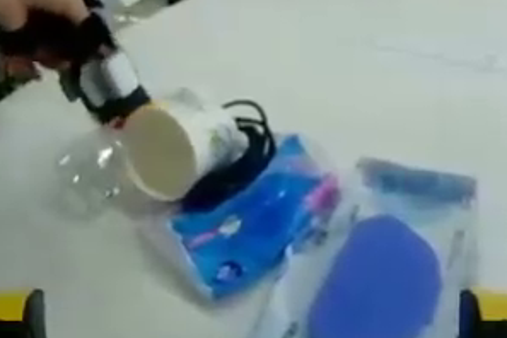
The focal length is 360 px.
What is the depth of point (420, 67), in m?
0.450
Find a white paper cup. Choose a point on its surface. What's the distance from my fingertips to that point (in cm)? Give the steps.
Where the fingertips would meet: pixel (278, 284), depth ≈ 12.8 cm
White paper cup: pixel (181, 135), depth ≈ 25.4 cm
Ahead = object depth − fingertip depth = 25.4 − 12.8 = 12.6 cm
Right of the fingertips ≈ -5.8 cm
Down from the fingertips ≈ -5.6 cm
Distance = √(ahead² + right² + down²) = √(12.6² + (-5.8)² + (-5.6)²) = 15.0 cm
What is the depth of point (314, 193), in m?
0.264
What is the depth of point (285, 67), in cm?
48.3
